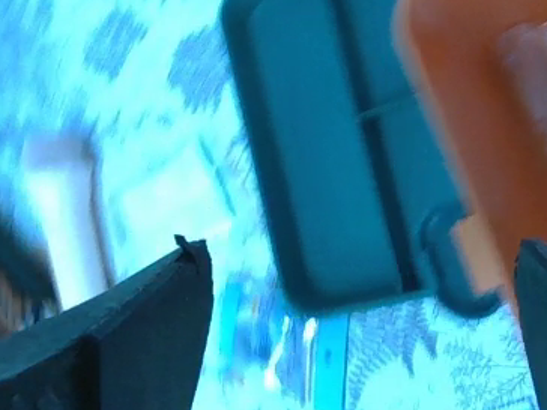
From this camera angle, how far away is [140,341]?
108mm

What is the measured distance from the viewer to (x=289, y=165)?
1.388 feet

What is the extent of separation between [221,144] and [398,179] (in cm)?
13.9

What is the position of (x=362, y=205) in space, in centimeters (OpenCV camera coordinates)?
(5.5, 0.0, 39.3)

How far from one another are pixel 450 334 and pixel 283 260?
0.11 m

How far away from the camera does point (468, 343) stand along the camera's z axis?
364mm

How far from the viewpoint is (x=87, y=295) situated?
1.666 ft

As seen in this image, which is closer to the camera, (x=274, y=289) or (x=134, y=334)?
(x=134, y=334)

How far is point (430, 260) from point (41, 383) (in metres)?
0.20

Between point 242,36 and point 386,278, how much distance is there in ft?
0.60

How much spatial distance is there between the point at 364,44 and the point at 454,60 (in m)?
0.13

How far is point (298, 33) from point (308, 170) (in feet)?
0.29

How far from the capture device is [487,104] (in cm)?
28.5

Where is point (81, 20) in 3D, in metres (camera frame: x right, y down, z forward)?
(-0.151, -0.148, 0.537)

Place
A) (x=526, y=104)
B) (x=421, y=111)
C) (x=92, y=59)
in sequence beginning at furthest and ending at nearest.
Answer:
1. (x=92, y=59)
2. (x=421, y=111)
3. (x=526, y=104)

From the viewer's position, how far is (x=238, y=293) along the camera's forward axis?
45.9cm

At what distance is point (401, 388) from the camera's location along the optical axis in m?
0.39

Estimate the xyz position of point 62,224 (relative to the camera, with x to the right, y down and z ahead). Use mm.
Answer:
(-153, 14, 508)

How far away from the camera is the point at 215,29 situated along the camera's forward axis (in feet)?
1.50

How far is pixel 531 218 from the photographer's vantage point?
0.27 meters

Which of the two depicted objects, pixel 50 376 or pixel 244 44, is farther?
pixel 244 44

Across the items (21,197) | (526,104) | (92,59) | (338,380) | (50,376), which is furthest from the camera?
(21,197)
